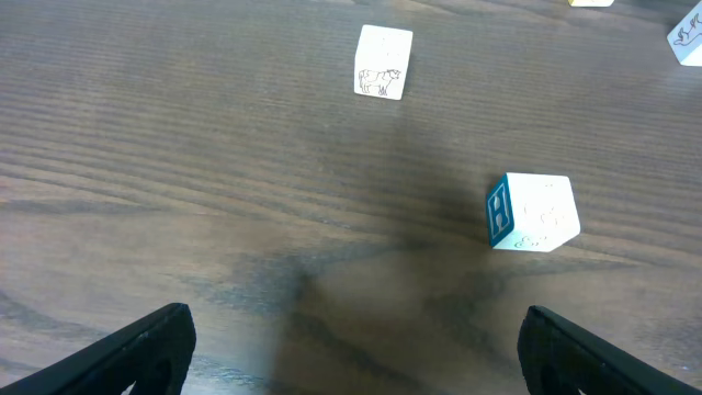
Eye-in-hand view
- How far is the spot at 286,171 from me, looking through this camera (meters)?
= 0.204
- Compute the norm of the vector from the spot at 15,256 to the spot at 388,371. (Unit: meters)
= 0.197
- How much is the distance from the spot at 655,199 to the spot at 348,216 (meters)?
= 0.179
- Could you estimate how far the spot at 491,326 is from the camera (meters)?
= 0.173
- Depth of the spot at 348,216 minus depth of the spot at 388,371 (meters)?
= 0.030
- Can you measure the spot at 286,171 to the spot at 211,345 (meters)?
= 0.097
- What distance separates the spot at 655,199 from the camera (meters)?
= 0.205
- what is distance of the spot at 15,256 to the camera
(Unit: meters)
= 0.181
